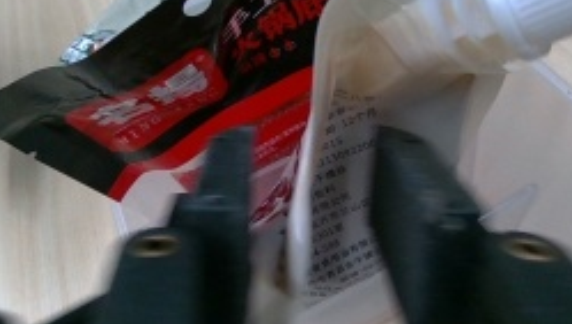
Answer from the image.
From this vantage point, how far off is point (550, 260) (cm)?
6.7
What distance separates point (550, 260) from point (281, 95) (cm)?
10.7
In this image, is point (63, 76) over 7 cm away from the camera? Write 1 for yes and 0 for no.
1
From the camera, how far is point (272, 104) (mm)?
162
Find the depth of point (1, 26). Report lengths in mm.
361
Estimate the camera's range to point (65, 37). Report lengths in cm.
34.0
